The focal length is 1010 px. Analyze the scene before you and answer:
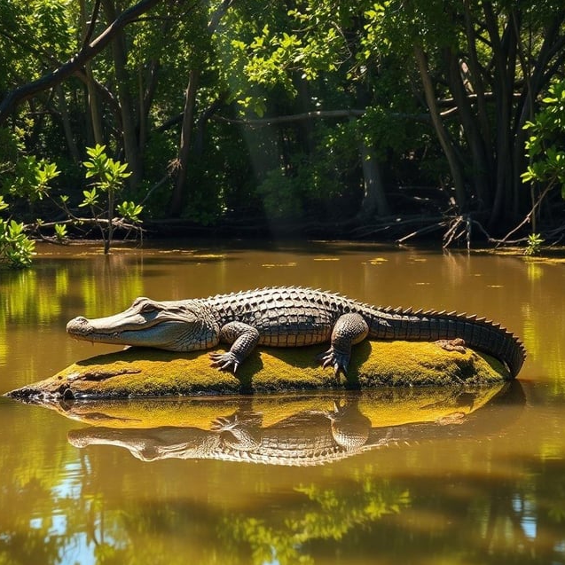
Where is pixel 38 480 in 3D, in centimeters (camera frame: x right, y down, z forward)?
(-128, 104, 528)

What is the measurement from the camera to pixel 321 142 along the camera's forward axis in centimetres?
2593

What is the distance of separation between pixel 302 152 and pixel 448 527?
27379 millimetres

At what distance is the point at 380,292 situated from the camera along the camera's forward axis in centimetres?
1321

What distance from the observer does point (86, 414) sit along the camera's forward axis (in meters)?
6.66

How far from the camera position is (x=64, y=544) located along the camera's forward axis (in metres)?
4.38

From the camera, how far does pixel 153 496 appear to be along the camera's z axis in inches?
197

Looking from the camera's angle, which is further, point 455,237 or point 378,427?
point 455,237

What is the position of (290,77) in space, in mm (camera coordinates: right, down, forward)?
(188, -4838, 23853)

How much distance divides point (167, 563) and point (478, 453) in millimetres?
2236

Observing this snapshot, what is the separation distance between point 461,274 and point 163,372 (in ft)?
29.9

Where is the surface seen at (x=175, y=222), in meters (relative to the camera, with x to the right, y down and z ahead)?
(-2.90, -1.63, 27.29)

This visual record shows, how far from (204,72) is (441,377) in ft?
72.6

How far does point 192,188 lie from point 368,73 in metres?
6.30

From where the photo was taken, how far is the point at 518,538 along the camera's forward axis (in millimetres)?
4364

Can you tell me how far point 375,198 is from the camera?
26.4 meters

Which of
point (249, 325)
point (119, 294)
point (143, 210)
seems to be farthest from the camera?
point (143, 210)

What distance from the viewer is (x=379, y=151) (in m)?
25.2

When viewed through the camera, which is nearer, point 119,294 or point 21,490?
point 21,490

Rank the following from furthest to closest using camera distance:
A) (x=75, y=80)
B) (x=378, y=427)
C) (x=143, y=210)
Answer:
(x=75, y=80) > (x=143, y=210) > (x=378, y=427)

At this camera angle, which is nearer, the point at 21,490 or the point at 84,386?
the point at 21,490

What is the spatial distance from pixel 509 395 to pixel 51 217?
2048 cm

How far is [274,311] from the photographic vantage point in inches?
296
